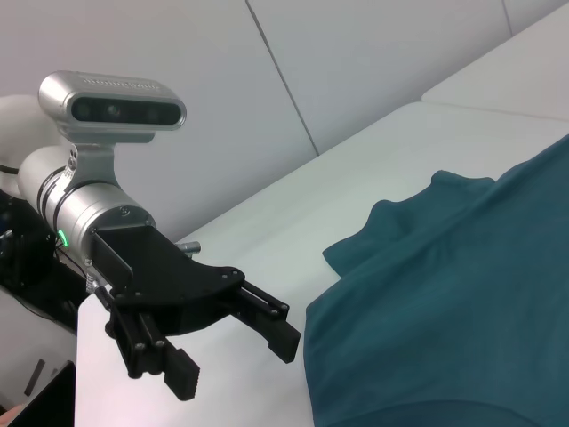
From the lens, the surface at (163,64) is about 0.764 m away.
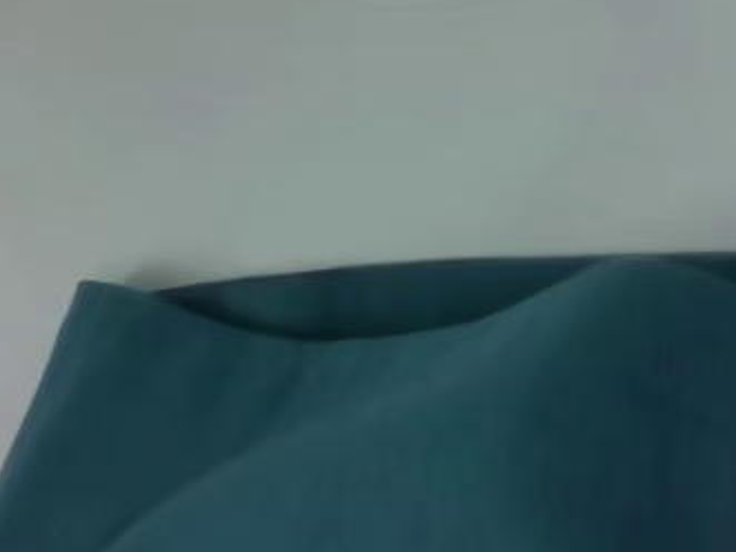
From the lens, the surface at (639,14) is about 0.322 m away.
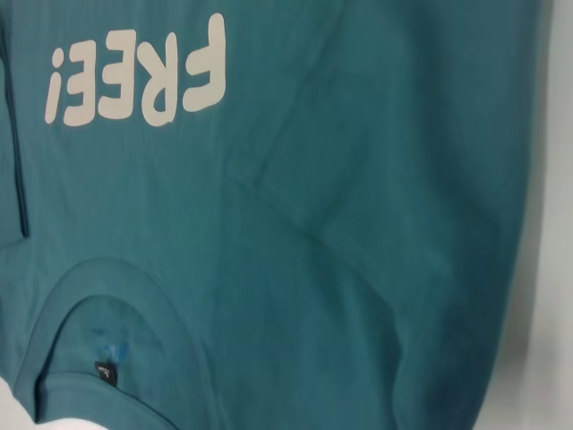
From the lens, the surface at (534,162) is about 0.195 m away.
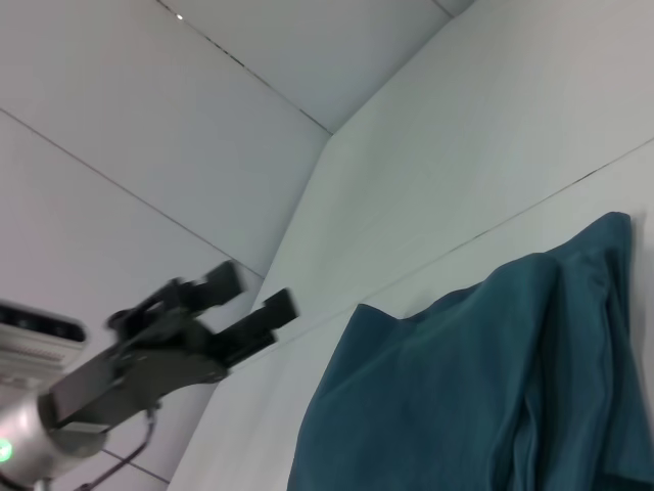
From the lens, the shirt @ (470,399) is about 0.402 m away.
